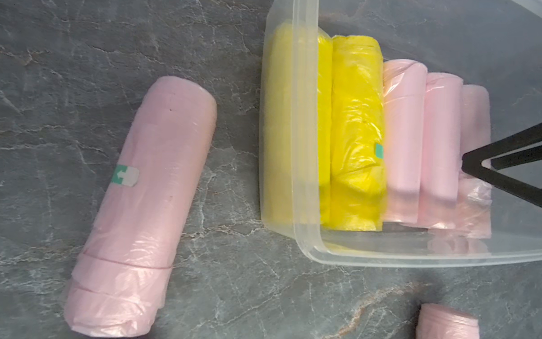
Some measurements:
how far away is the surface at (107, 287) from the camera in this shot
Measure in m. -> 0.151
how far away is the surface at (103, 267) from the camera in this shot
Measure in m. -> 0.153
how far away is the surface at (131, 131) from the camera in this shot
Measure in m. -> 0.179
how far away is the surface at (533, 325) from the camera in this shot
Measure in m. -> 0.379
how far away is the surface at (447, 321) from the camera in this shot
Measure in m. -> 0.266
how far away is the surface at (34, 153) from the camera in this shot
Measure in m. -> 0.186
